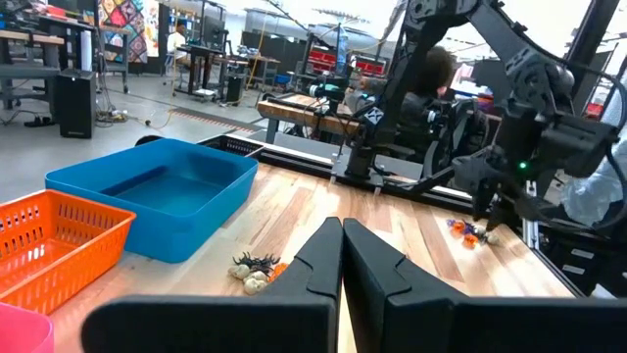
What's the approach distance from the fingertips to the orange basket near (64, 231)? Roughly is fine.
23 centimetres from the fingertips.

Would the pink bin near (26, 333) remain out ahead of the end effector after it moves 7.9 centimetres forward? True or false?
False.

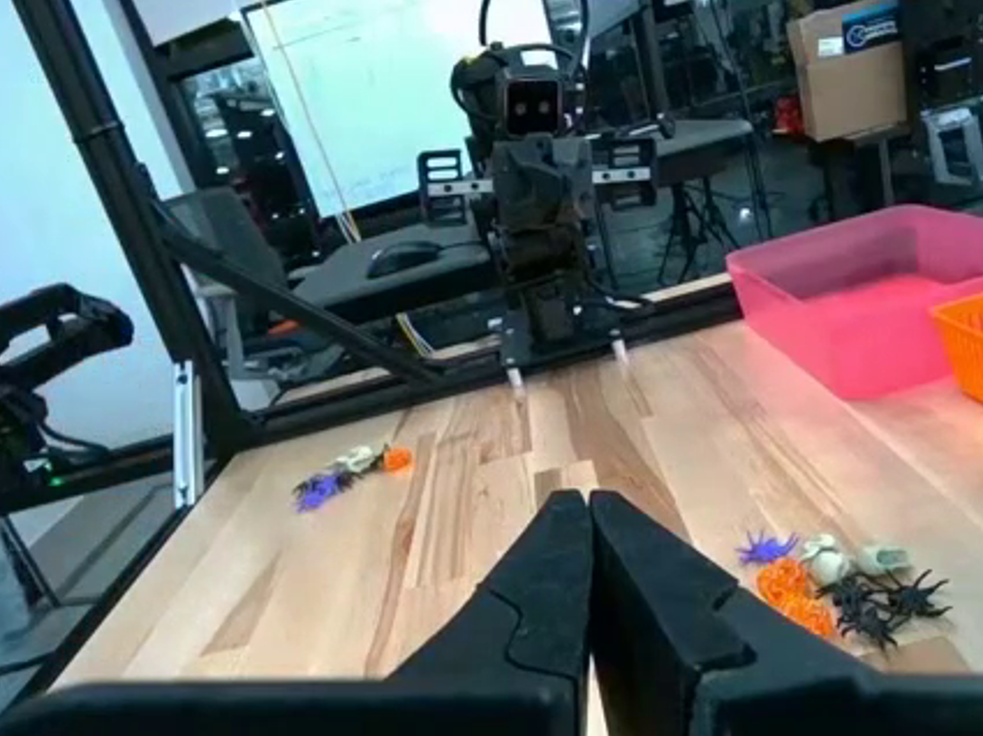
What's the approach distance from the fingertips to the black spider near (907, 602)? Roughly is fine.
18 centimetres from the fingertips.

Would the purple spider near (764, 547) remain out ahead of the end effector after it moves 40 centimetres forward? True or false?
False.

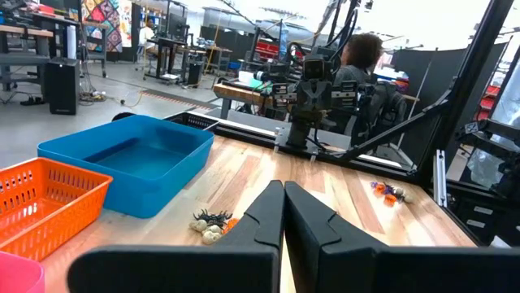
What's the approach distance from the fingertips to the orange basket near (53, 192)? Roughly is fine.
23 centimetres from the fingertips.

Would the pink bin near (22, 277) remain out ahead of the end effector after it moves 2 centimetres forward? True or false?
True.

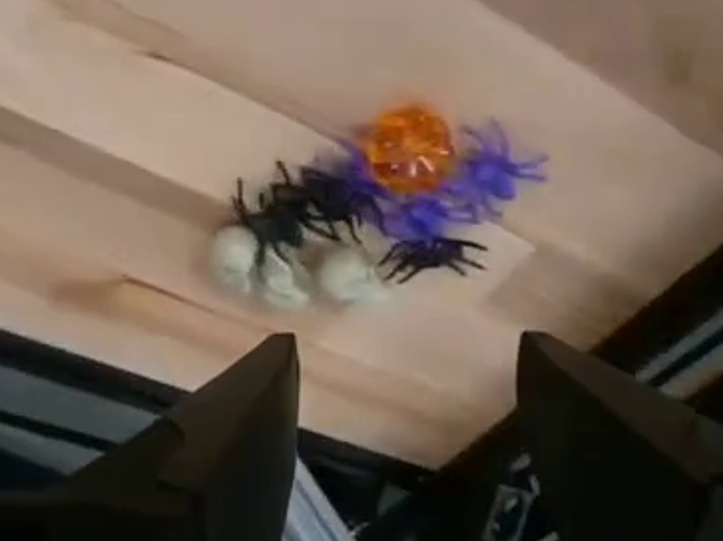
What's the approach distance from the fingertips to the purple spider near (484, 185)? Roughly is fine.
8 centimetres from the fingertips.

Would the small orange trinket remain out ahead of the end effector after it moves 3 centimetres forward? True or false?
True.

